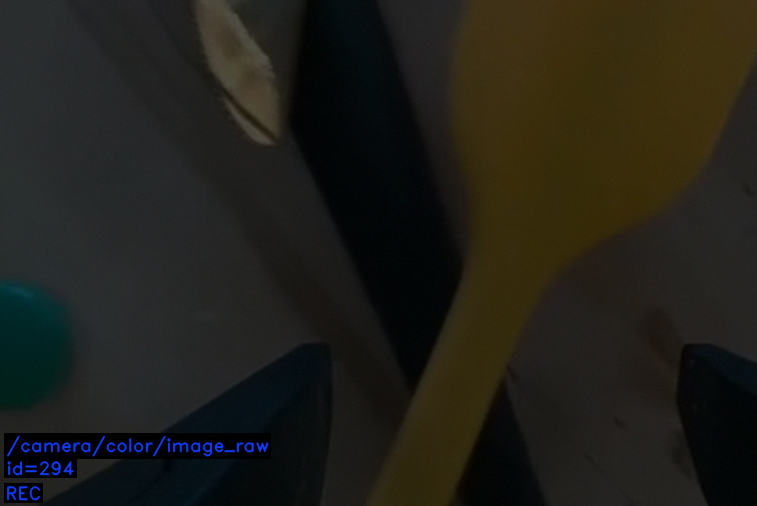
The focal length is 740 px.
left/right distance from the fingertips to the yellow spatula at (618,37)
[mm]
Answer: Right: 12 mm.
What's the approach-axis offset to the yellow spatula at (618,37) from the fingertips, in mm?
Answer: 8 mm.
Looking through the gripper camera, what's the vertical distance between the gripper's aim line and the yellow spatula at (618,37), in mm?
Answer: Up: 46 mm.
